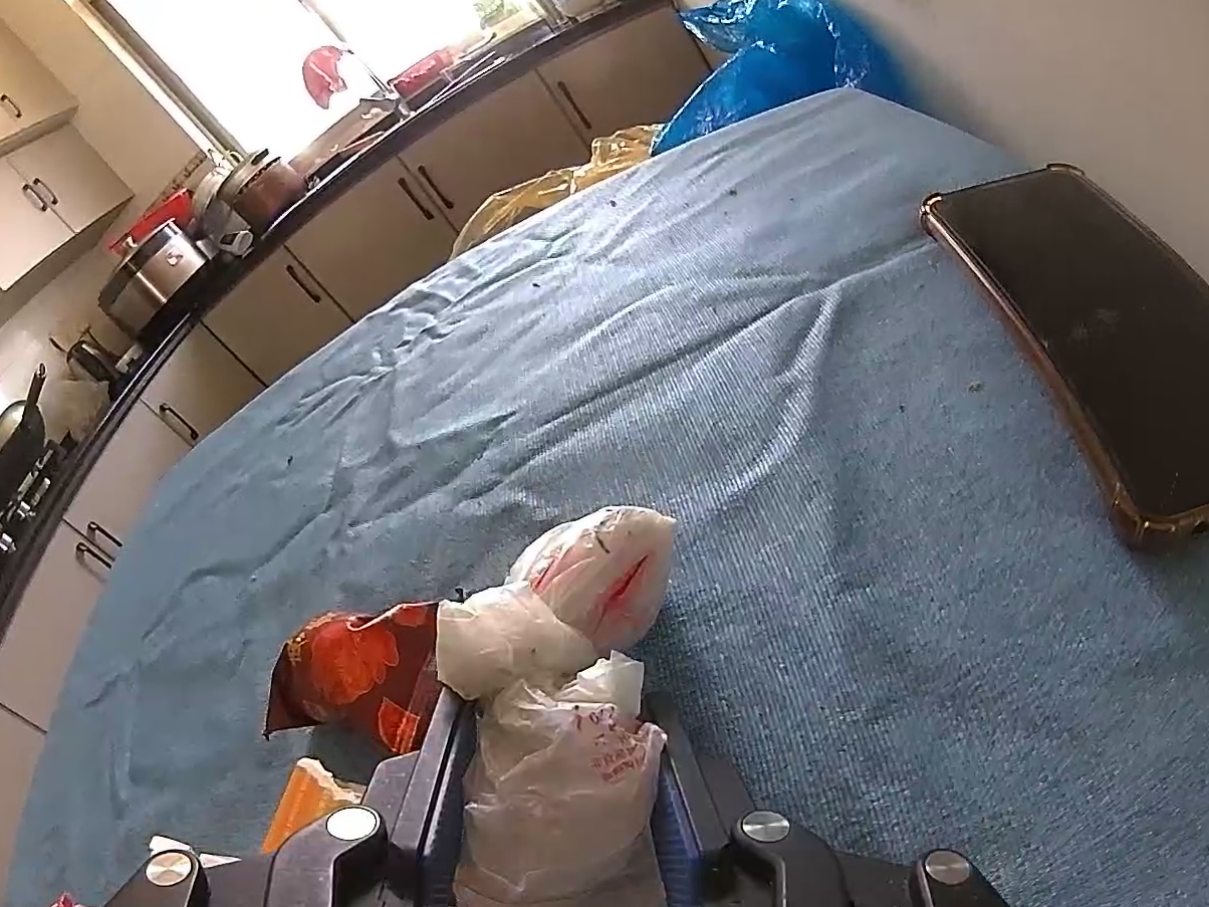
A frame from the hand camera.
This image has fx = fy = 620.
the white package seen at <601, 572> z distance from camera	5 inches.
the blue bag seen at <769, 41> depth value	18 inches.
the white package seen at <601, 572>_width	1 inch.
